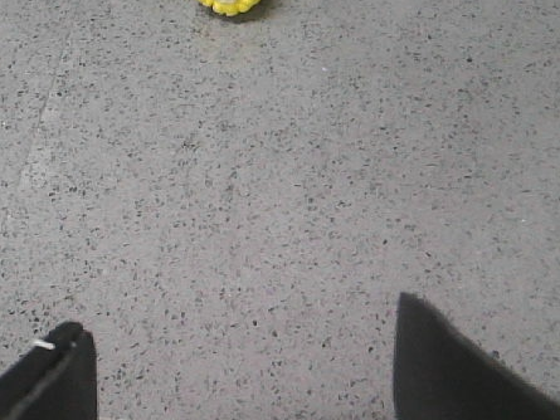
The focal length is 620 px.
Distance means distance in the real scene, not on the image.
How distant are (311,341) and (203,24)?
0.207m

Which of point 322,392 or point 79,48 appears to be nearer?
point 322,392

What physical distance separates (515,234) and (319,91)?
127 mm

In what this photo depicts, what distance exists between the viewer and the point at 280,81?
0.353m

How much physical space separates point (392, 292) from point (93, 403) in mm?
196

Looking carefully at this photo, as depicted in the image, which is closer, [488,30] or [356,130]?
[356,130]

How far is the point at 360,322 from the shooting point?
0.281m

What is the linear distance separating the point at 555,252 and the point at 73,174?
9.42 inches

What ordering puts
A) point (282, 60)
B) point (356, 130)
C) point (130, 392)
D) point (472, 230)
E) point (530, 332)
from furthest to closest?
1. point (282, 60)
2. point (356, 130)
3. point (472, 230)
4. point (530, 332)
5. point (130, 392)

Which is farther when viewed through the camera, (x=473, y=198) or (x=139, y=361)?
(x=473, y=198)

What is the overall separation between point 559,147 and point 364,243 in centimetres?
11.9

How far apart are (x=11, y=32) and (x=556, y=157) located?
12.49 inches

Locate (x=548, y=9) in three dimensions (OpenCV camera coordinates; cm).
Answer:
(16.1, -12.2, 38.8)

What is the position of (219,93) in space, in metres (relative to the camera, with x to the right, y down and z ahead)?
(-0.034, -0.066, 0.347)

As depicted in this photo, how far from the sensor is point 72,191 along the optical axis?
31.1 cm

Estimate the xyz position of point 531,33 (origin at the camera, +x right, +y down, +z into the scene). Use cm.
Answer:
(14.7, -10.4, 37.6)

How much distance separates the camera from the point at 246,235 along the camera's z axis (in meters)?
0.302

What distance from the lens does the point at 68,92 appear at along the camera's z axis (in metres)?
0.344

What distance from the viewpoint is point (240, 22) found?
37.7cm

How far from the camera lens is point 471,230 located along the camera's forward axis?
1.007 feet

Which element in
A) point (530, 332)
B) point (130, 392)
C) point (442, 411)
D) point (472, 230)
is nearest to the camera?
point (442, 411)

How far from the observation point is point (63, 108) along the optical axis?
33.8 cm

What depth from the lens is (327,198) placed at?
31.4 centimetres
